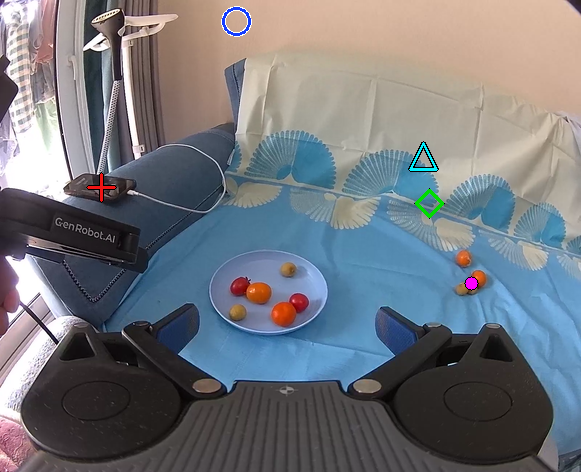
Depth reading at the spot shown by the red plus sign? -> 409 mm.
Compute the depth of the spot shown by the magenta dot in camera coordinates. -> 453 mm.
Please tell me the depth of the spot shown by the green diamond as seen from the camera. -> 636 mm.
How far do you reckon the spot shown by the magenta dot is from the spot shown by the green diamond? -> 261 mm.
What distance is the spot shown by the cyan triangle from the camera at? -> 646 mm.
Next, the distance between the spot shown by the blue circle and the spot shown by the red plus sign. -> 766 mm.
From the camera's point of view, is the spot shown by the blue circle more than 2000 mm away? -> No.
